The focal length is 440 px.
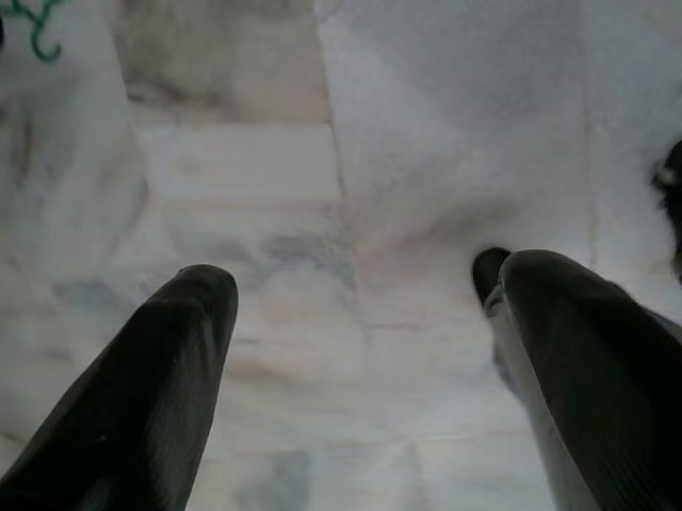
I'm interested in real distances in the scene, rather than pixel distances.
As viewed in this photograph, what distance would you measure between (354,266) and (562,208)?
288 mm

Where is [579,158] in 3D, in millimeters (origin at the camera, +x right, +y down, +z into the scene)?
(299, -126, 540)

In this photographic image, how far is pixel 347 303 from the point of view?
2.083 feet

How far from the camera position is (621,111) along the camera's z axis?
0.521 meters

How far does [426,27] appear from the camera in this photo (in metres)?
0.541

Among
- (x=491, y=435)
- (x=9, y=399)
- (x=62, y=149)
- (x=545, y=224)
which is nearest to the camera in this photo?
(x=545, y=224)

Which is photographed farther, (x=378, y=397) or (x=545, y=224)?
(x=378, y=397)

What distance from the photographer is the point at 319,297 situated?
2.104 ft

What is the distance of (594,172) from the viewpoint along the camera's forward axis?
540mm

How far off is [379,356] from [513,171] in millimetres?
320

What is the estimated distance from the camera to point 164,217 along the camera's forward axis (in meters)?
0.671

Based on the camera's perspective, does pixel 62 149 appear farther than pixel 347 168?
Yes

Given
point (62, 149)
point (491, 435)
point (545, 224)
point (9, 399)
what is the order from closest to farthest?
point (545, 224) → point (491, 435) → point (62, 149) → point (9, 399)

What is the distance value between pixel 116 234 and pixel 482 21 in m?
0.633

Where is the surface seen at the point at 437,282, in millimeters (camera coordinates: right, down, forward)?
(132, 36, 602)

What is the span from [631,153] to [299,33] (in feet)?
1.485

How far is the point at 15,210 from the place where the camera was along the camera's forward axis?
0.784 metres

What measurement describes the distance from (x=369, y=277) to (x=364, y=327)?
0.077 metres

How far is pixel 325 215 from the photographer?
61.4 cm

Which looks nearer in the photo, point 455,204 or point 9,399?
point 455,204

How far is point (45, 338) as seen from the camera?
817 millimetres

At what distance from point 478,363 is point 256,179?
417 millimetres

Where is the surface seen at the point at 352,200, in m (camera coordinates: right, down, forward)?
(0.012, -0.079, 0.602)
